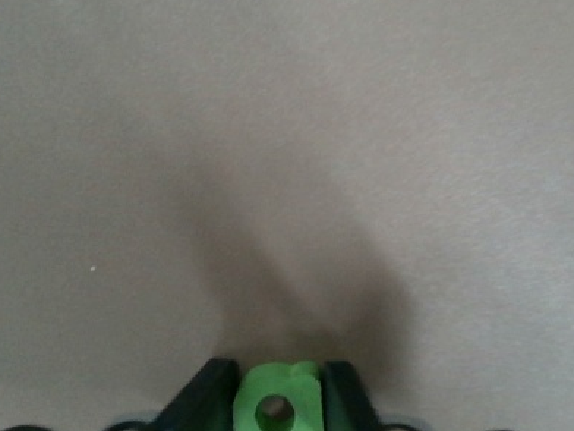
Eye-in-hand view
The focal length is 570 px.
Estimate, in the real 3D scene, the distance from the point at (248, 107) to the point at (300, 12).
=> About 2.6cm.
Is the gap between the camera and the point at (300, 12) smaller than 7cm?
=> No.
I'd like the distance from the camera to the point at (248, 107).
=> About 14.1cm.
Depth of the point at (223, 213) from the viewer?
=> About 14.6cm.
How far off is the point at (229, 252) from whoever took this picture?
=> About 14.8cm.
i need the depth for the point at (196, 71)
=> About 14.0cm.
